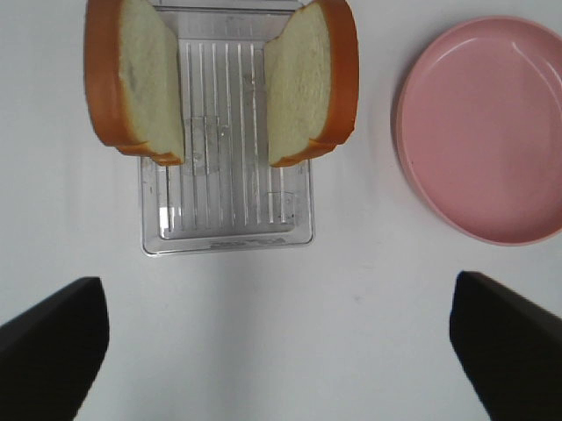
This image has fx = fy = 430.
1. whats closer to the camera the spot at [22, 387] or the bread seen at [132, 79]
The spot at [22, 387] is in front.
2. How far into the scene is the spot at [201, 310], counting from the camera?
Its depth is about 37.2 cm.
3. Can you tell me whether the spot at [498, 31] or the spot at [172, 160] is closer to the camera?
The spot at [172, 160] is nearer.
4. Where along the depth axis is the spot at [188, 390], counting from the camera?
The spot at [188, 390] sits about 36.9 cm away.
